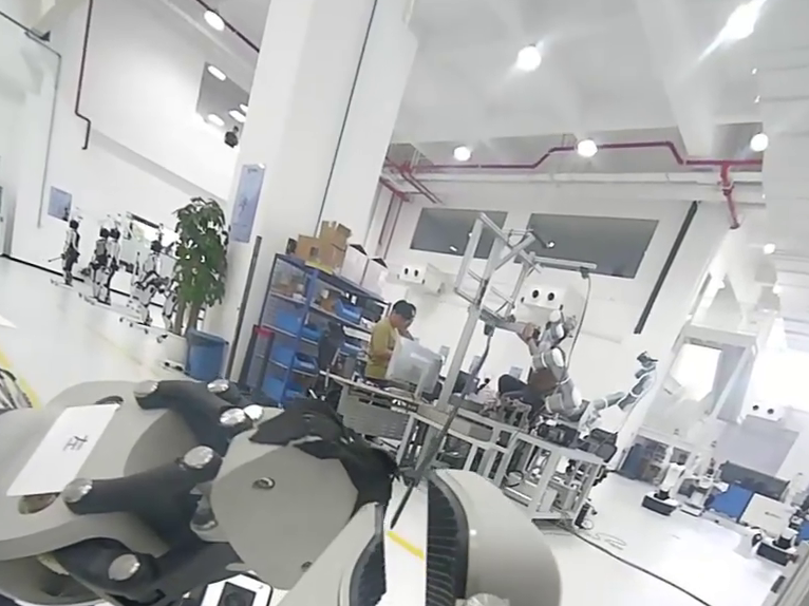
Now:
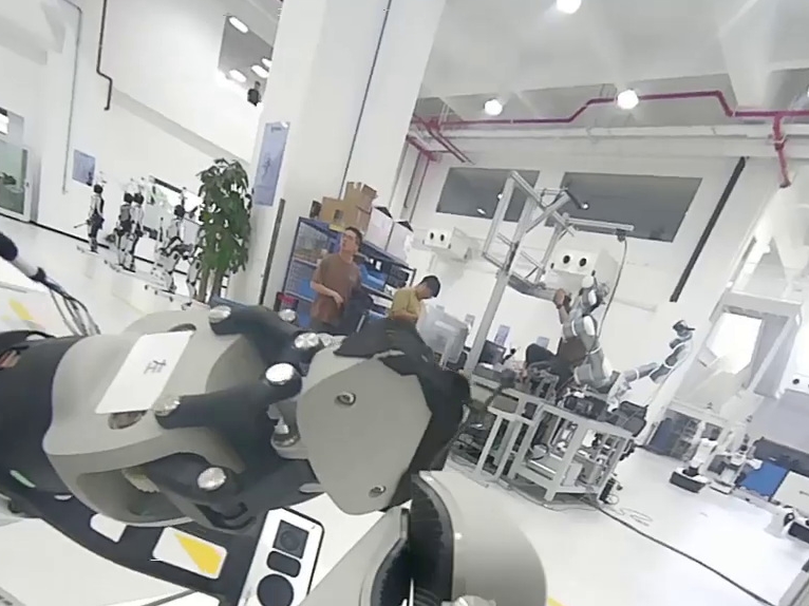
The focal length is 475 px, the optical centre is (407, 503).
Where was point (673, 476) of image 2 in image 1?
[645, 500]
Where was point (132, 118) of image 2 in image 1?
[110, 158]
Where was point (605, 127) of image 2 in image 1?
[567, 172]
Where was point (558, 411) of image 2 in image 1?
[531, 439]
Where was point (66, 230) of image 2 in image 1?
[40, 264]
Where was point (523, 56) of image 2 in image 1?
[488, 108]
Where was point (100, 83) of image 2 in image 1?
[78, 124]
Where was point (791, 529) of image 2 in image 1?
[759, 549]
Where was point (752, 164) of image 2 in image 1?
[704, 207]
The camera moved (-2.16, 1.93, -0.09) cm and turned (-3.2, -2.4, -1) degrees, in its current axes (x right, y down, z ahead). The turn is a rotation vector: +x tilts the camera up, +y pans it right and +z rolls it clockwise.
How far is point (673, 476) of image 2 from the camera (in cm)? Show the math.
Same point in image 1: (645, 500)
Lens distortion: small
Corrected for the turn = (645, 500) rotated by (3.2, 2.4, 1) degrees = (671, 478)
Shift in x = 671 − 673 = -2 px, too small to triangulate
Estimated depth ≈ 626.8 cm
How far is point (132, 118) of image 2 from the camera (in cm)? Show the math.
Same point in image 1: (110, 158)
Lens distortion: small
Corrected for the turn = (110, 158) rotated by (3.2, 2.4, 1) degrees = (131, 120)
Shift in y = 120 − 118 = 2 px, too small to triangulate
Estimated depth ≈ 597.3 cm
